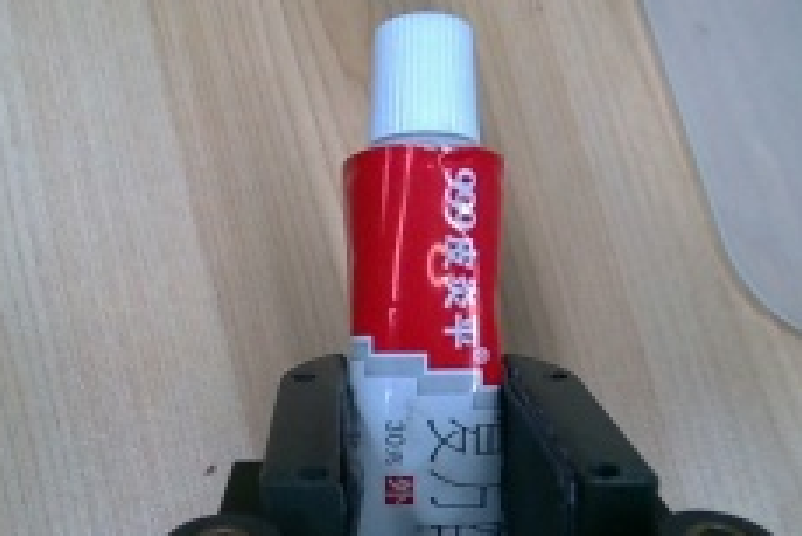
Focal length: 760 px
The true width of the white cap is 13 mm.
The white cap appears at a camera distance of 96 mm.
